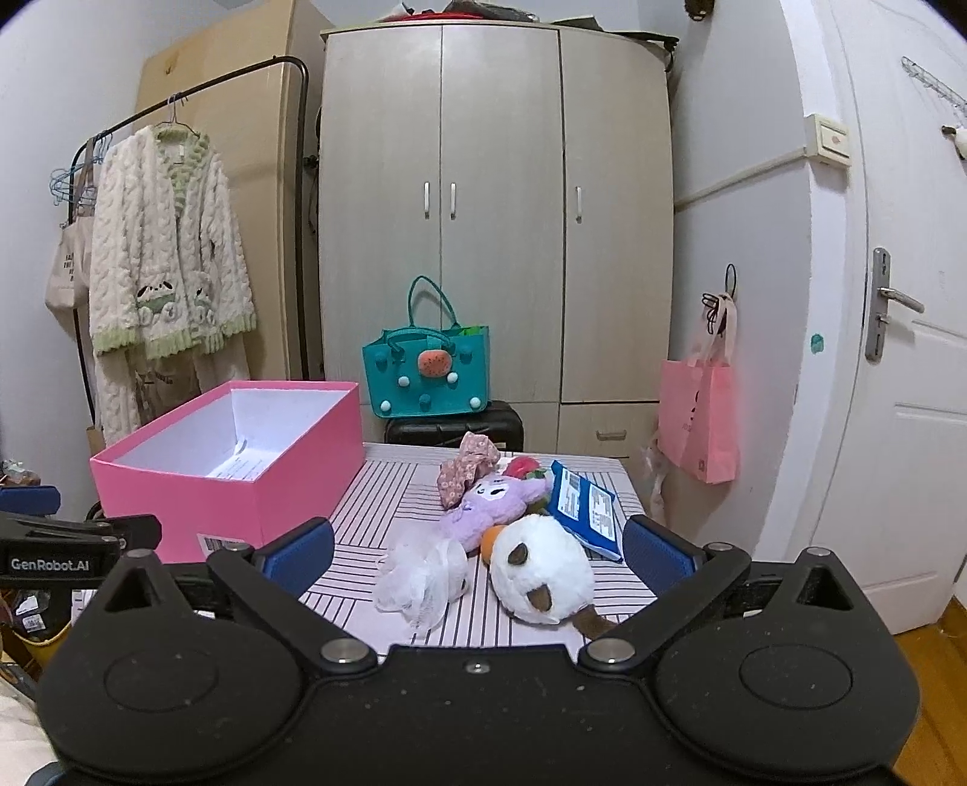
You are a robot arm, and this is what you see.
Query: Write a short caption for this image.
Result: Soft toys and a pink box on a striped table in a bedroom-like space.
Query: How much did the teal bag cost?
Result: The photo can't tell.
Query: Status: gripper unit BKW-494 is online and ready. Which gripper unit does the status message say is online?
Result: BKW-494
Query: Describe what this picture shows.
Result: A gripper faces a striped tabletop holding soft toys, a blue and white packet and an open pink box, with a wardrobe, hanging clothes and a white door behind.
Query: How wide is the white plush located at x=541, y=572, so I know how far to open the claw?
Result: 7.5 cm
